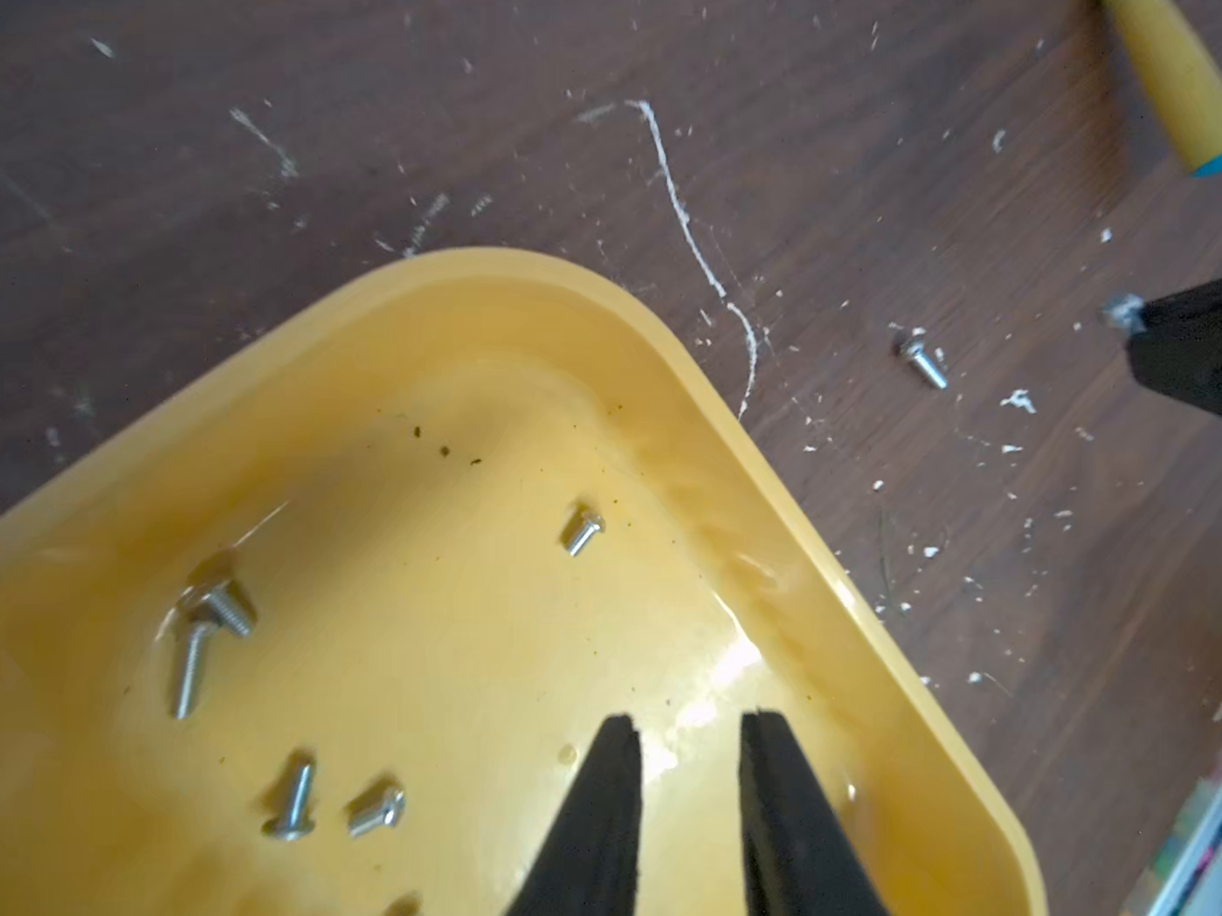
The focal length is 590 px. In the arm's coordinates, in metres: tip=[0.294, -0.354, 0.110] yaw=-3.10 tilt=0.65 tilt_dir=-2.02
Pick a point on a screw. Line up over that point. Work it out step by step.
Screw: pixel (294, 823)
Where the gripper would land: (580, 614)
Error right in the image ~ -0.075 m
Error up in the image ~ -0.044 m
Image right, in the arm's axes = (cos(yaw), sin(yaw)) = (cos(-3.10), sin(-3.10)) = (-0.999, -0.042)
Image up, in the arm's axes = (-sin(yaw), cos(yaw)) = (0.042, -0.999)
Move = error right * image right + error up * image up = -0.075 * (-0.999, -0.042) + (-0.044) * (0.042, -0.999) = (0.073, 0.047) m
Target = tip + move = (0.294, -0.354) + (0.073, 0.047) = (0.367, -0.307) m
Distance to move = sqrt(0.073**2 + 0.047**2) = 0.087 m
Lined up before the move (within 0.02 m)? 0.087 >= 0.02, so no
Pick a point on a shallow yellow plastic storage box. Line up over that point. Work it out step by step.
Shallow yellow plastic storage box: pixel (382, 459)
Where the gripper would land: (580, 614)
Error right in the image ~ -0.057 m
Error up in the image ~ 0.045 m
Image right, in the arm's axes = (cos(yaw), sin(yaw)) = (cos(-3.10), sin(-3.10)) = (-0.999, -0.042)
Image up, in the arm's axes = (-sin(yaw), cos(yaw)) = (0.042, -0.999)
Move = error right * image right + error up * image up = -0.057 * (-0.999, -0.042) + 0.045 * (0.042, -0.999) = (0.059, -0.043) m
Target = tip + move = (0.294, -0.354) + (0.059, -0.043) = (0.353, -0.397) m
Distance to move = sqrt(0.059**2 + (-0.043)**2) = 0.073 m
Lined up before the move (within 0.02 m)? 0.073 >= 0.02, so no
